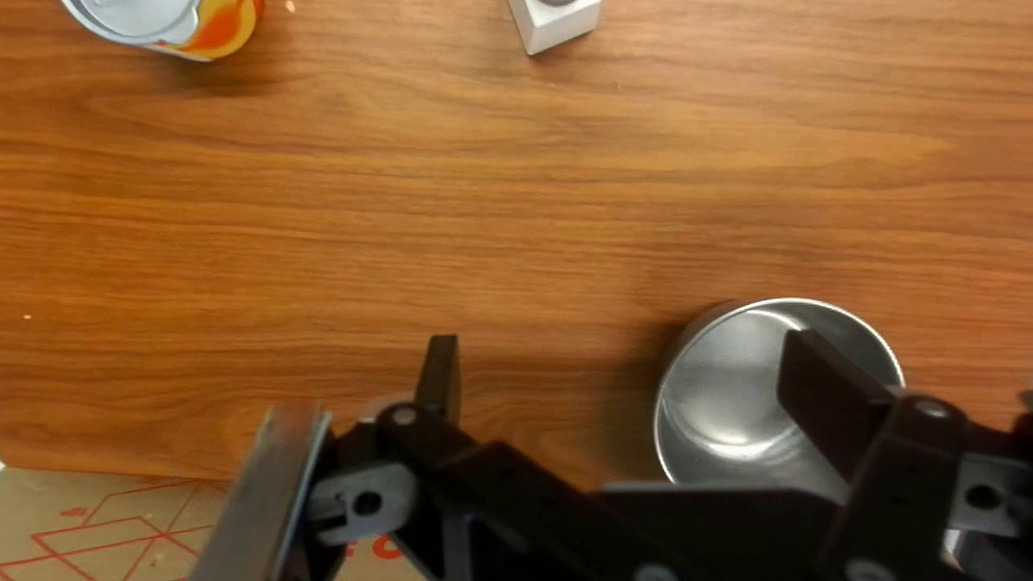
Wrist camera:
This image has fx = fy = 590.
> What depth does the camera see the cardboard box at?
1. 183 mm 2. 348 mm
2. 348 mm
